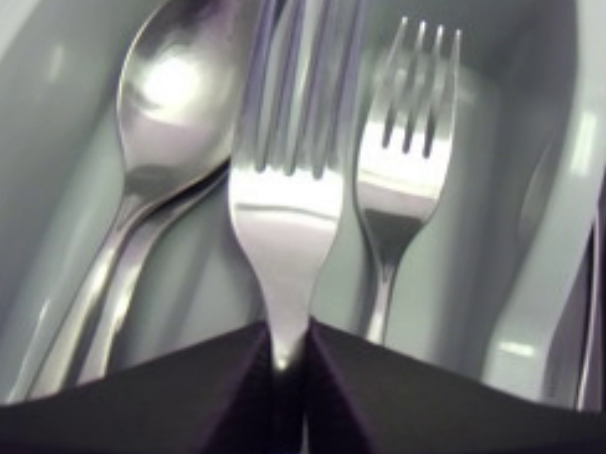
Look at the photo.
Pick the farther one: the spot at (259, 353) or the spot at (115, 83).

spot at (115, 83)

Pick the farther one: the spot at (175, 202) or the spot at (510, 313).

spot at (175, 202)

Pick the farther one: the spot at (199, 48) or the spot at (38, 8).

spot at (199, 48)

